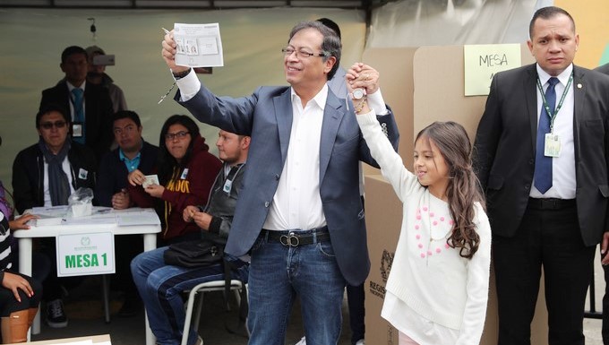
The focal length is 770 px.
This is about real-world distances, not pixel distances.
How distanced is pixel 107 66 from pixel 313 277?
14.5 ft

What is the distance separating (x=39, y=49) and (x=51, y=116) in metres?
1.48

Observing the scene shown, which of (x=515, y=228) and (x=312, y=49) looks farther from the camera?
(x=515, y=228)

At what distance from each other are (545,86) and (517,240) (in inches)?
26.7

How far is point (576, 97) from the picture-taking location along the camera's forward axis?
3.23 meters

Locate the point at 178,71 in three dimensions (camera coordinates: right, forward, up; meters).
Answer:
(-0.41, 2.52, 0.33)

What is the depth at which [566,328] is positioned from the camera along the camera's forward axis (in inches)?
134

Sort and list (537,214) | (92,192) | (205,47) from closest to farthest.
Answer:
(205,47), (537,214), (92,192)

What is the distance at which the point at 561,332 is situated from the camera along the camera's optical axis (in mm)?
3410

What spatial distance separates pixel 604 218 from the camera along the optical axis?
10.8 ft

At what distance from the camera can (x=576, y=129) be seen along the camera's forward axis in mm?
3205

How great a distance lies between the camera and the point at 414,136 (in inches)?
142

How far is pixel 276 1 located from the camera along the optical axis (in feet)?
21.5

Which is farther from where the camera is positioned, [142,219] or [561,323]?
[142,219]

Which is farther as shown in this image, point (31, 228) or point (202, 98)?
point (31, 228)

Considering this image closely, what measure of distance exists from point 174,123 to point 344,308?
1.72 m

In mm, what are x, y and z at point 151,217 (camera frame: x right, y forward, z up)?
(-929, 4676, -273)

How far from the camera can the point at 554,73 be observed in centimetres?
326

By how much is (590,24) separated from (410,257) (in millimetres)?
2498

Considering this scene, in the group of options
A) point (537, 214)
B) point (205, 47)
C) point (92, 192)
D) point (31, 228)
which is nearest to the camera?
point (205, 47)

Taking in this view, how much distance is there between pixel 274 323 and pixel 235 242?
0.33 m

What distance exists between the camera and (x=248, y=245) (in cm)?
275

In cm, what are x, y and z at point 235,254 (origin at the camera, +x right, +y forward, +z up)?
(-25, 279, -30)
